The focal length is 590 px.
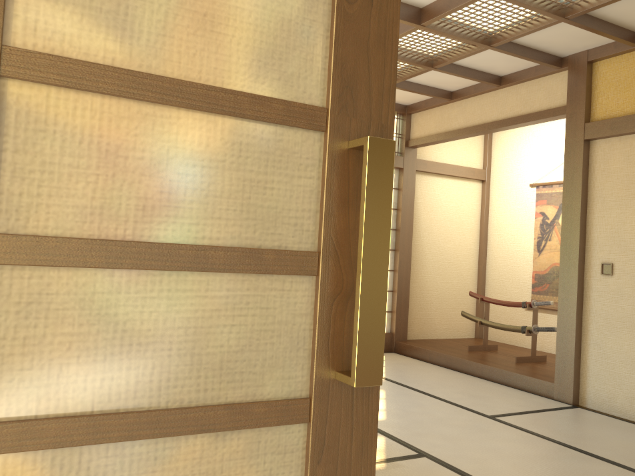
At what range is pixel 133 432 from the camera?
2.06 ft

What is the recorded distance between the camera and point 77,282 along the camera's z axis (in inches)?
23.8

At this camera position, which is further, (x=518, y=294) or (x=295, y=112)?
(x=518, y=294)

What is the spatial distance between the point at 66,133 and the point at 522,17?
4.48 meters

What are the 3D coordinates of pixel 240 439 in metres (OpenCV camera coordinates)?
(-0.09, 0.23, 0.69)

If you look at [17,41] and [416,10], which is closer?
[17,41]

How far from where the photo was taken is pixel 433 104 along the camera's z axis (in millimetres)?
6733

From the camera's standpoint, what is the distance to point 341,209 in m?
0.74

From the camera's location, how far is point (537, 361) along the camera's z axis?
618cm

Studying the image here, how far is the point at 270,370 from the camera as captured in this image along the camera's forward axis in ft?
2.32

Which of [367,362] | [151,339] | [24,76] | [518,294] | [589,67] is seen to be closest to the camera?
[24,76]

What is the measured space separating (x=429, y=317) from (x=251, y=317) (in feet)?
22.9

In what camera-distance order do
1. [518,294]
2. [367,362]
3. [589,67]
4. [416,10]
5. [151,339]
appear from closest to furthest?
[151,339] < [367,362] < [416,10] < [589,67] < [518,294]

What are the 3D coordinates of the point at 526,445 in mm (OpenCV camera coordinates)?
(1325, 1312, 3750)

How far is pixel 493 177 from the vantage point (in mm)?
7801

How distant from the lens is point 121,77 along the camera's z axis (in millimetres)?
619

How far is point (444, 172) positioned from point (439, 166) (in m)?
0.11

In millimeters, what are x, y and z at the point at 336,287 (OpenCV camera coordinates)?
(24, 62, 740)

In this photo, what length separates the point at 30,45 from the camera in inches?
22.9

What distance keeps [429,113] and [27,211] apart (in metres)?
6.67

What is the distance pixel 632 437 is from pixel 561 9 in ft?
9.87

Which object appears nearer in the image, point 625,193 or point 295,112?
point 295,112

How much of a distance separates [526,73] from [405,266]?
2.66 m
